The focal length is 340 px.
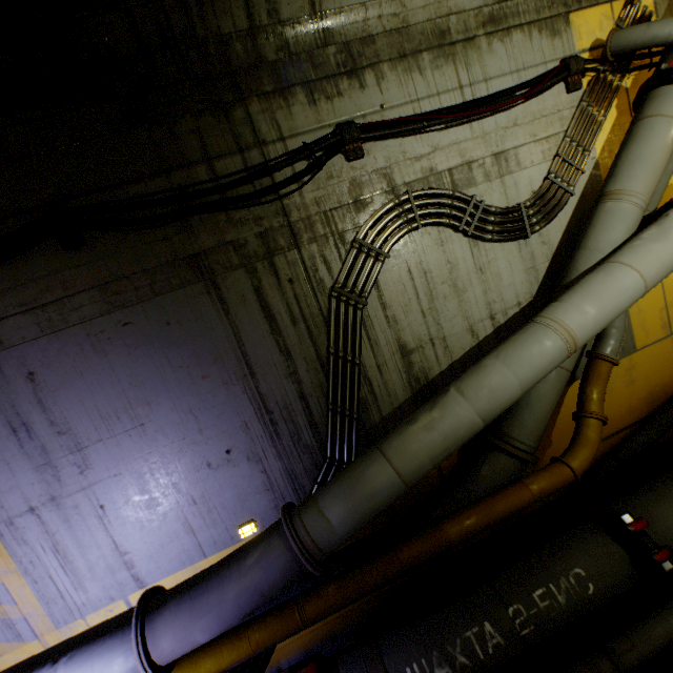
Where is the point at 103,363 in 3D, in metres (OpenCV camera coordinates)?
(-2.39, 0.28, 3.45)

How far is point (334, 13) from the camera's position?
11.4 feet

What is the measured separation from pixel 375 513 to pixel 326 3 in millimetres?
4959

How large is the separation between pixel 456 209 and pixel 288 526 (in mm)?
3830

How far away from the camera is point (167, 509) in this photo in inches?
147

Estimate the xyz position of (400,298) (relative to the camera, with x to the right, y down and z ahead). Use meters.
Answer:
(0.77, -0.46, 4.05)

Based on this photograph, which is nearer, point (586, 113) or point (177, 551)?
point (177, 551)

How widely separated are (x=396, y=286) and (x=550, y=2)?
12.8 ft

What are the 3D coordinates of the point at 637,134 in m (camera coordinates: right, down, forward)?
(3.44, -2.31, 3.85)

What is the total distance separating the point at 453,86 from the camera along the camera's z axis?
12.8ft

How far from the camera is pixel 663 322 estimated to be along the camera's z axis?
4930mm

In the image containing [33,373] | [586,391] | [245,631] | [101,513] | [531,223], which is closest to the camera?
[245,631]

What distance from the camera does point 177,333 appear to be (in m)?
3.57

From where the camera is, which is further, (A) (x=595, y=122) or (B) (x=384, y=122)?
(A) (x=595, y=122)

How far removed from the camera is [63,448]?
3461 mm

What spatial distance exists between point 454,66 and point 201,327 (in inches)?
163

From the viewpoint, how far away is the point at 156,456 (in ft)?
12.0

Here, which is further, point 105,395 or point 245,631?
point 105,395

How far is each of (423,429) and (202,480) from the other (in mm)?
2535

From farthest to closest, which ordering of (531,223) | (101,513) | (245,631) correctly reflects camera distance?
(531,223)
(101,513)
(245,631)

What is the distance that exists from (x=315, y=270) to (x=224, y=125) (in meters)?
1.73

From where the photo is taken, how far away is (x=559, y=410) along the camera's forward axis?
4.71 m

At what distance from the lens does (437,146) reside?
13.0ft
